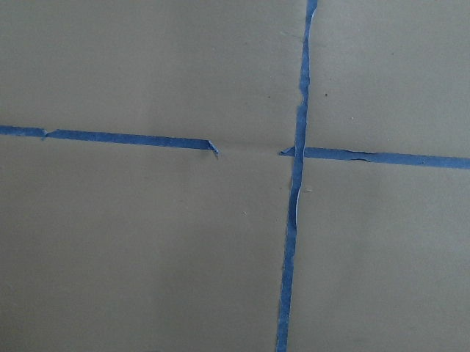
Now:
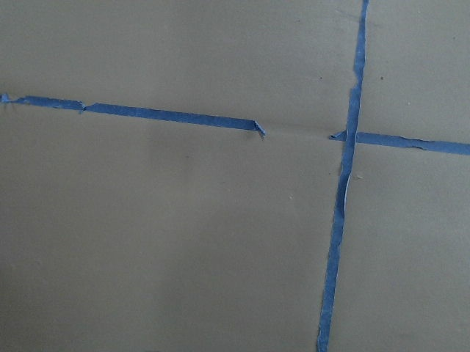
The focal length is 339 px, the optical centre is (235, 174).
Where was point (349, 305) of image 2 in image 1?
[304, 313]
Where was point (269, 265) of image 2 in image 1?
[227, 279]
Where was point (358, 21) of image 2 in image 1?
[302, 41]
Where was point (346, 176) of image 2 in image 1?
[296, 190]
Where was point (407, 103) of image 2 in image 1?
[351, 118]
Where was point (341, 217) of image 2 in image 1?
[294, 229]
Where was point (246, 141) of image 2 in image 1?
[201, 160]
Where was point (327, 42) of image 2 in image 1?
[273, 62]
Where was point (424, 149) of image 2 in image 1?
[368, 161]
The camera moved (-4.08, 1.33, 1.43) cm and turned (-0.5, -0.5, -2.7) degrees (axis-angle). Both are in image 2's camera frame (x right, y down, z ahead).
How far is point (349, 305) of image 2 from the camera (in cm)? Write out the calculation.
Match in image 1: (304, 313)
Lens distortion: small
With the camera's turn undone = (304, 313) rotated by (0.5, 0.5, 2.7) degrees = (300, 313)
Disparity in x = 300 - 349 = -49 px
Pixels from centre = 300 - 235 = 65 px
Depth = (focal length × move right - pixels from centre × move ahead) / disparity = (339 × (-4.08) - 65 × 1.43) / (-49) = (-1383.12 - 92.95) / (-49) = -1476.07 / (-49) = 30.1 cm
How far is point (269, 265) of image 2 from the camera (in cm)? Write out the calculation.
Match in image 1: (227, 279)
Lens distortion: small
With the camera's turn undone = (227, 279) rotated by (0.5, 0.5, 2.7) degrees = (225, 275)
Disparity in x = 225 - 269 = -44 px
Pixels from centre = 225 - 235 = -10 px
Depth = (focal length × move right - pixels from centre × move ahead) / disparity = (339 × (-4.08) - (-10) × 1.43) / (-44) = (-1383.12 - (-14.3)) / (-44) = -1368.82 / (-44) = 31.1 cm
